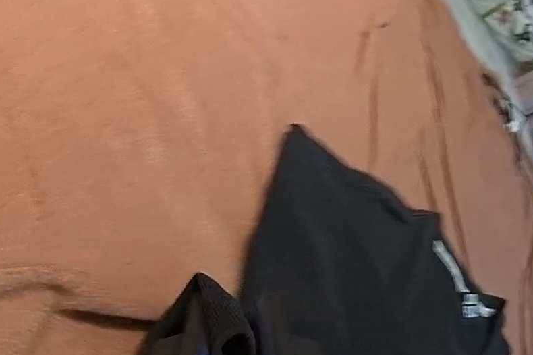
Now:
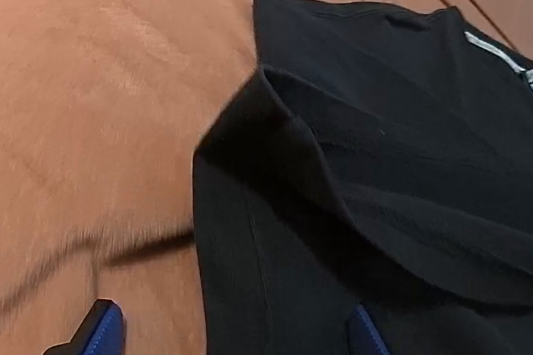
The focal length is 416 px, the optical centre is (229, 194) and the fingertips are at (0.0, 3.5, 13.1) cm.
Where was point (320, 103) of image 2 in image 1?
[297, 262]
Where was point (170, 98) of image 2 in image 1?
[182, 186]
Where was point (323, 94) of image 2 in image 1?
[303, 252]
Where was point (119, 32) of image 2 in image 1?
[169, 94]
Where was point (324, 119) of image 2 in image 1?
[294, 278]
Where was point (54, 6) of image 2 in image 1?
[126, 30]
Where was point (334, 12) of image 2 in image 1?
[345, 176]
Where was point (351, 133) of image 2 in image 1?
[309, 301]
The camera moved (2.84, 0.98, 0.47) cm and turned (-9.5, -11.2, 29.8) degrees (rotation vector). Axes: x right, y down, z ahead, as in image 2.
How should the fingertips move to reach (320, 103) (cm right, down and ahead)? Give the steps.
Same point in image 1: (297, 262)
Lens distortion: small
Corrected for the turn = (297, 262) rotated by (9.5, 11.2, -29.8) degrees = (389, 131)
Disparity in x = 389 - 320 = 69 px
Pixels from centre = 389 - 229 = 160 px
Depth = (focal length * move right - pixels from centre * move ahead) / disparity = (416 * 2.84 - 160 * 0.47) / 69 = (1181.44 - 75.2) / 69 = 1106.24 / 69 = 16.0 cm
Right of the camera ~ 3.6 cm
Down from the camera ~ -3.6 cm
Offset = (right, down, depth) - fingertips = (3.6, -3.6, 16.0) - (0.0, 3.5, 13.1) = (3.6, -7.1, 2.9) cm
Between the fingers? no
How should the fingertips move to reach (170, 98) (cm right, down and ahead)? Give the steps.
Same point in image 1: (182, 186)
Lens distortion: small
Corrected for the turn = (182, 186) rotated by (9.5, 11.2, -29.8) degrees = (245, 123)
Disparity in x = 245 - 170 = 75 px
Pixels from centre = 245 - 229 = 16 px
Depth = (focal length * move right - pixels from centre * move ahead) / disparity = (416 * 2.84 - 16 * 0.47) / 75 = (1181.44 - 7.52) / 75 = 1173.92 / 75 = 15.7 cm
Right of the camera = (x - centre x) * depth / focal length = (170 - 229) * 15.7 / 416 = -2.2 cm
Down from the camera = (y - centre y) * depth / focal length = (98 - 194) * 15.7 / 416 = -3.6 cm
Offset = (right, down, depth) - fingertips = (-2.2, -3.6, 15.7) - (0.0, 3.5, 13.1) = (-2.2, -7.1, 2.6) cm
Between the fingers? no
